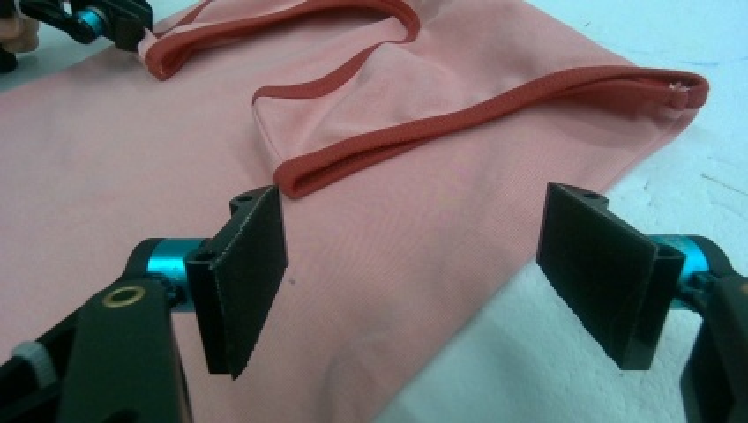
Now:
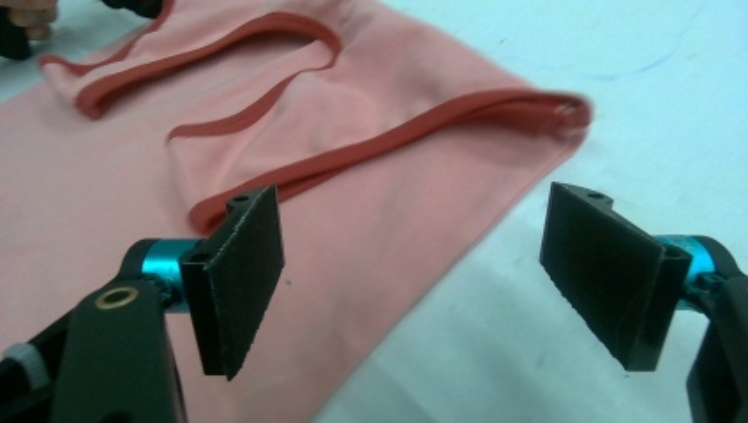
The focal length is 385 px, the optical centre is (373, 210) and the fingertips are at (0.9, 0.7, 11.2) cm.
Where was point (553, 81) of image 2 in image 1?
[651, 63]
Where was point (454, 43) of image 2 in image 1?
[547, 18]
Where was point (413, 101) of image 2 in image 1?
[504, 75]
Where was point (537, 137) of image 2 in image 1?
[635, 119]
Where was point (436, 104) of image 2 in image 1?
[530, 79]
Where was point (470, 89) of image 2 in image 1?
[567, 65]
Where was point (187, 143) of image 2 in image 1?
[271, 103]
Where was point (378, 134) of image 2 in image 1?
[466, 107]
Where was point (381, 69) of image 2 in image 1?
[467, 43]
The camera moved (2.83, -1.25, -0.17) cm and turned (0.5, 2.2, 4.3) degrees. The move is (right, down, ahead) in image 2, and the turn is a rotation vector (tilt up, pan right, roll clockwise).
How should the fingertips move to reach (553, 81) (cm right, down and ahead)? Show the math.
Match in image 1: (651, 63)
Lens distortion: small
Without the rotation = (651, 63) rotated by (-0.5, -2.2, -4.3) degrees = (617, 51)
Parallax in x = 617 - 553 = 64 px
Pixels from centre = 617 - 373 = 244 px
Depth = (focal length * move right - pixels from centre * move ahead) / parallax = (385 * 2.83 - 244 * (-0.17)) / 64 = (1089.55 - (-41.48)) / 64 = 1131.03 / 64 = 17.7 cm
Right of the camera = (x - centre x) * depth / focal length = (553 - 373) * 17.7 / 385 = 8.3 cm
Down from the camera = (y - centre y) * depth / focal length = (81 - 210) * 17.7 / 385 = -5.9 cm
From the fingertips = (right, down, depth) - fingertips = (8.3, -5.9, 17.7) - (0.9, 0.7, 11.2) = (7.4, -6.6, 6.5) cm
Would the fingertips close on that exact spot? no
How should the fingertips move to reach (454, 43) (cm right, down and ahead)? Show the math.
Match in image 1: (547, 18)
Lens distortion: small
Without the rotation = (547, 18) rotated by (-0.5, -2.2, -4.3) degrees = (514, 13)
Parallax in x = 514 - 454 = 60 px
Pixels from centre = 514 - 373 = 141 px
Depth = (focal length * move right - pixels from centre * move ahead) / parallax = (385 * 2.83 - 141 * (-0.17)) / 60 = (1089.55 - (-23.97)) / 60 = 1113.52 / 60 = 18.6 cm
Right of the camera = (x - centre x) * depth / focal length = (454 - 373) * 18.6 / 385 = 3.9 cm
Down from the camera = (y - centre y) * depth / focal length = (43 - 210) * 18.6 / 385 = -8.1 cm
From the fingertips = (right, down, depth) - fingertips = (3.9, -8.1, 18.6) - (0.9, 0.7, 11.2) = (3.0, -8.8, 7.4) cm
Would the fingertips close on that exact spot? no
